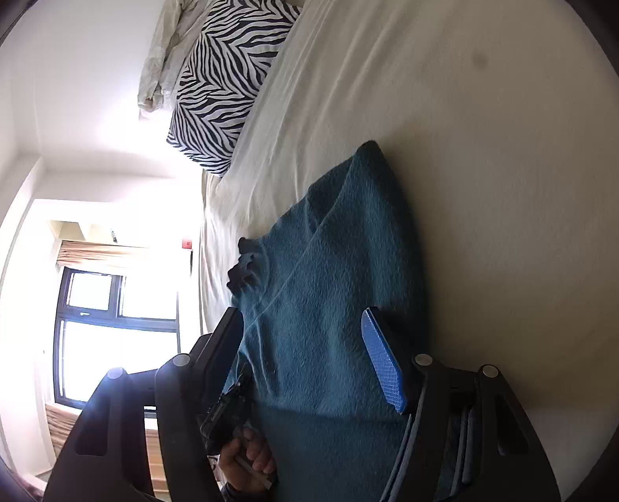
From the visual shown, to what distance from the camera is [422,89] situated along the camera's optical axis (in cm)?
9.0

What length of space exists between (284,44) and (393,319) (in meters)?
0.52

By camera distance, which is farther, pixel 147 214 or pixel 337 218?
pixel 147 214

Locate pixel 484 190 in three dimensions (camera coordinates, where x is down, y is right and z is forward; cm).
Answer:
(-2.1, 6.2, 6.7)

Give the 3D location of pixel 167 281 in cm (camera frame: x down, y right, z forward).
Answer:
(39.4, -184.8, 275.7)

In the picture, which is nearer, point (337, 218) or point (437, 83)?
point (437, 83)

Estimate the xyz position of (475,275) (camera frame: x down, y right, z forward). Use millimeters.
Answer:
(8, 58, 69)

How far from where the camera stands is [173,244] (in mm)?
2734

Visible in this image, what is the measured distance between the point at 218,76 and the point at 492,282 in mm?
688

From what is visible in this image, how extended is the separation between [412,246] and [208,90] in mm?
680

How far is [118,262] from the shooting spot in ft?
7.68

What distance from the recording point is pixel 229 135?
603mm

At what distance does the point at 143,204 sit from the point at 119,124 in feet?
2.92

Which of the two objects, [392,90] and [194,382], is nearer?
[194,382]

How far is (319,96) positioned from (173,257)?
10.004 feet

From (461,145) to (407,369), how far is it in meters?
0.09

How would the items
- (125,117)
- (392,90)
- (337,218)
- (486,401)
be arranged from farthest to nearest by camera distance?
(125,117)
(337,218)
(392,90)
(486,401)

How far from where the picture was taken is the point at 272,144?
298 millimetres

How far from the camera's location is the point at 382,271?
11.2 centimetres

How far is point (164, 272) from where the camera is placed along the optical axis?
8.852ft

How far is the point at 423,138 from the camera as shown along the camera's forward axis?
92 millimetres

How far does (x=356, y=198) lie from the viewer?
0.431 ft

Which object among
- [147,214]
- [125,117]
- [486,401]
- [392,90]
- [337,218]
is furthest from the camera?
[147,214]
